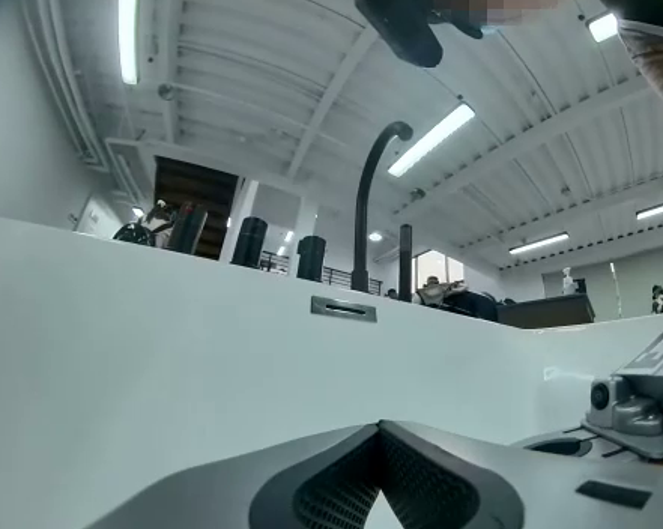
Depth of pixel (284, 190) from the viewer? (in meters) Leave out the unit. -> 3.41
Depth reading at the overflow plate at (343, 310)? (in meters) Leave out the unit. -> 0.35
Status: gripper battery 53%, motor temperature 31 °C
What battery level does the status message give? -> 53%
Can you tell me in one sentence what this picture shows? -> It's a low view from inside a glossy white basin, looking past a gripper toward a dark faucet and a high white ceiling with bright lights.
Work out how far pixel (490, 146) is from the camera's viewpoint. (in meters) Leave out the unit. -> 2.27
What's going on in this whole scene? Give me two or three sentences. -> The camera sits inside a smooth white tub or basin, with a grey gripper with black textured pads at the bottom of the view. Dark fixtures, including a tall curved spout, rise beyond the rim. Overhead is a white industrial-style ceiling with beams and several long lights.
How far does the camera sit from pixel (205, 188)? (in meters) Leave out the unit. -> 3.51
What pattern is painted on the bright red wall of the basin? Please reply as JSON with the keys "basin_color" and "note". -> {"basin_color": "white", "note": "The basin wall isn't red; it's plain glossy white with no painted pattern."}
